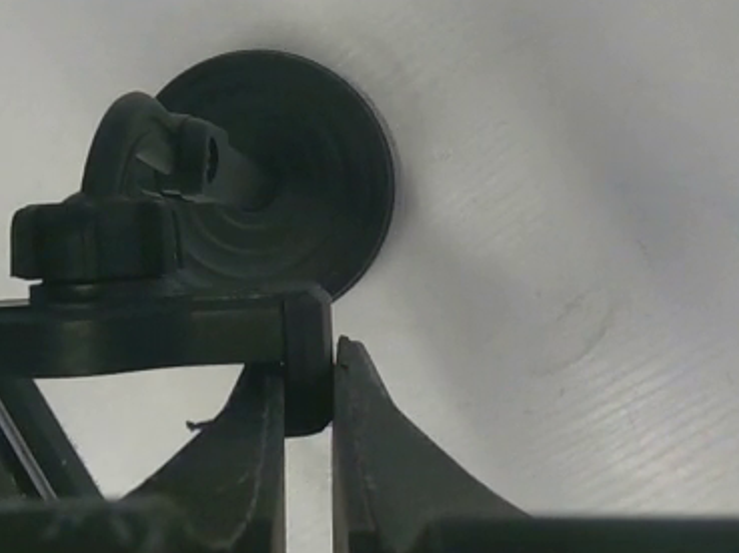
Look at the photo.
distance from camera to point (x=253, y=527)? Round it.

Around 3 in

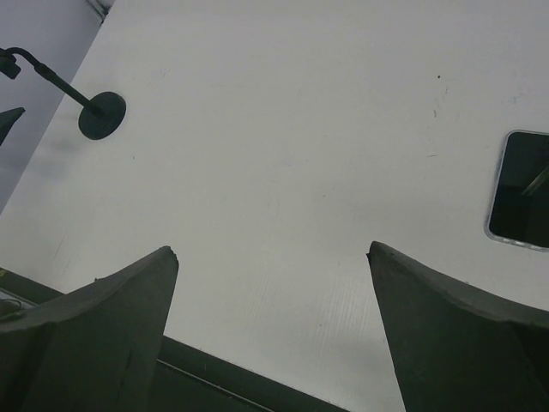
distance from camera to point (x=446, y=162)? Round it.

Around 18 in

